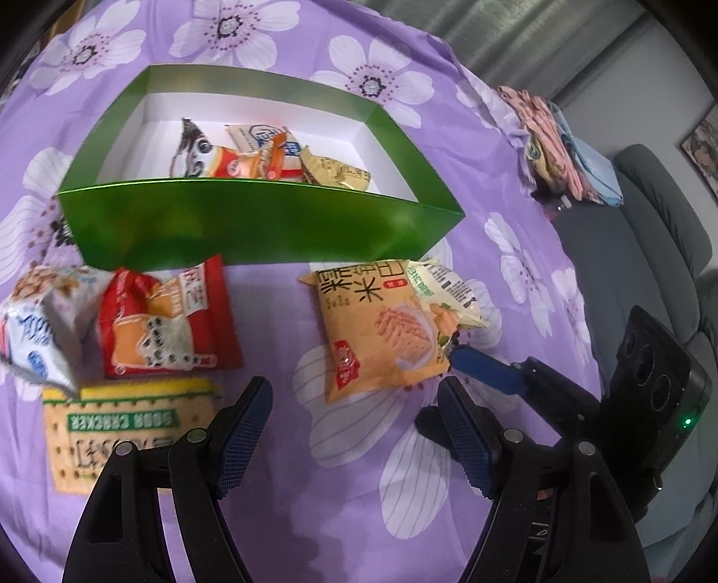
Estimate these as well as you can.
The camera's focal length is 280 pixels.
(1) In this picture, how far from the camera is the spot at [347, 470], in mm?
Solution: 135 mm
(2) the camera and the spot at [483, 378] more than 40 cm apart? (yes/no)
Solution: No
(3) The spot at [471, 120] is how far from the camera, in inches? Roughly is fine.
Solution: 18 in
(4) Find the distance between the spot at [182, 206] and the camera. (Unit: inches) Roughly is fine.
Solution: 4 in
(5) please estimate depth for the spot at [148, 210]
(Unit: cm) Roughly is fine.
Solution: 10 cm
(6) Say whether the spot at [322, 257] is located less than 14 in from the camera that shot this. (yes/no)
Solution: Yes
